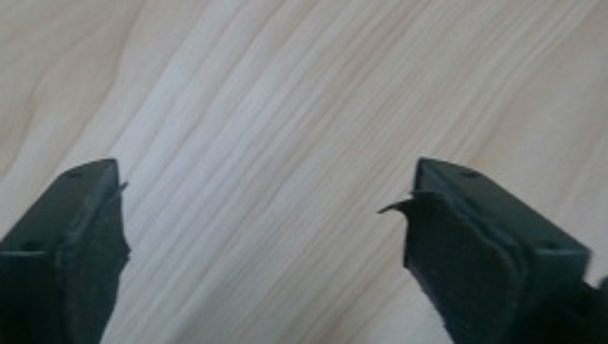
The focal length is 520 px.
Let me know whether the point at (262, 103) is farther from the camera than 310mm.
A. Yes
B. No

B. No

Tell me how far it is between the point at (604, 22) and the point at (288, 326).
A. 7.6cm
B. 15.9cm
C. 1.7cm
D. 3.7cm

B. 15.9cm

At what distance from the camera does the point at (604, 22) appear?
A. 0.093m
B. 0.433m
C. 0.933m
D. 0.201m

D. 0.201m

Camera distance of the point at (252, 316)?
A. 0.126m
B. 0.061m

A. 0.126m

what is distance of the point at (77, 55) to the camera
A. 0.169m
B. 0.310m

A. 0.169m

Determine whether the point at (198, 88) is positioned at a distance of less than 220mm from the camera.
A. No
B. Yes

B. Yes

